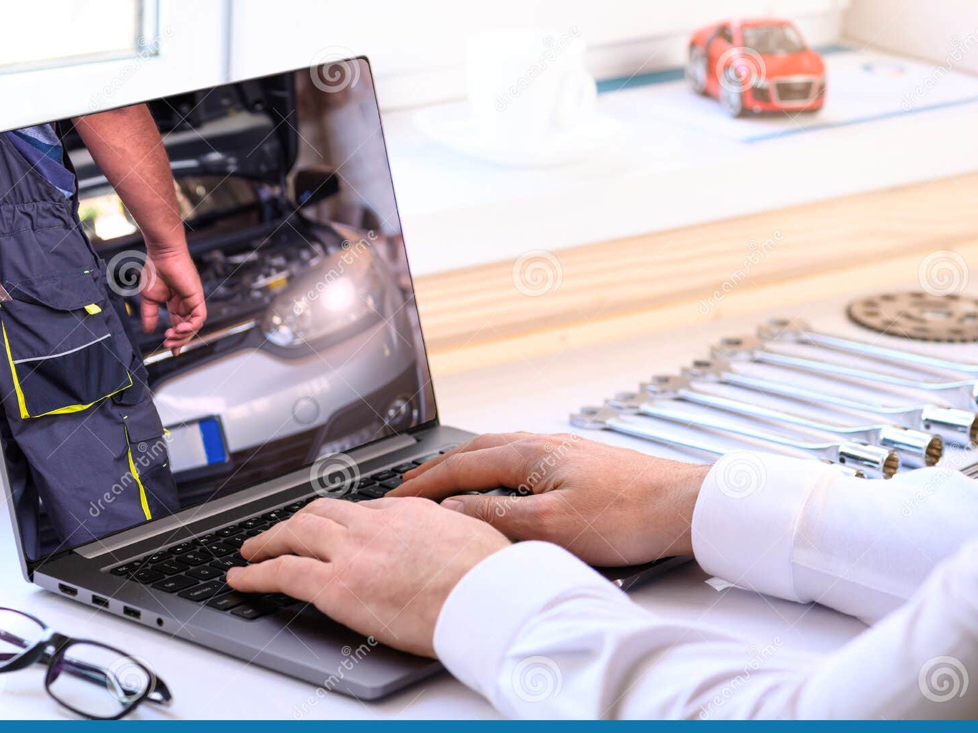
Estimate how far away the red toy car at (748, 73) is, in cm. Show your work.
Edges: (687, 68), (826, 68)
Physical size ≈ 16.6 cm
Apparent size = 826 − 687 = 139 px
Focal length ≈ 1210 px
Depth = focal length × physical size ÷ apparent size = 1210 × 16.6 ÷ 139 = 144.5 cm
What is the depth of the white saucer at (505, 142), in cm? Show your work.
Edges: (414, 125), (620, 137)
Physical size ≈ 22.5 cm
Apparent size = √((620 − 414)² + (137 − 125)²) = 206 px
Depth = focal length × physical size ÷ apparent size = 1210 × 22.5 ÷ 206 = 132.2 cm
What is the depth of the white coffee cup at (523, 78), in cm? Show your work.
Edges: (467, 85), (595, 85)
Physical size ≈ 13.9 cm
Apparent size = 595 − 467 = 128 px
Depth = focal length × physical size ÷ apparent size = 1210 × 13.9 ÷ 128 = 131.4 cm
